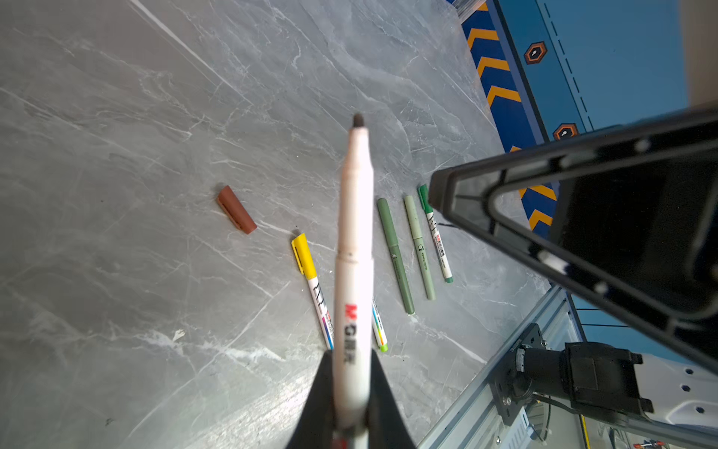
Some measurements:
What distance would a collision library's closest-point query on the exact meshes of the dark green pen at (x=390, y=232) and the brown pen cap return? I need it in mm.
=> 157
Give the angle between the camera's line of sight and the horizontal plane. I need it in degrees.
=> 50
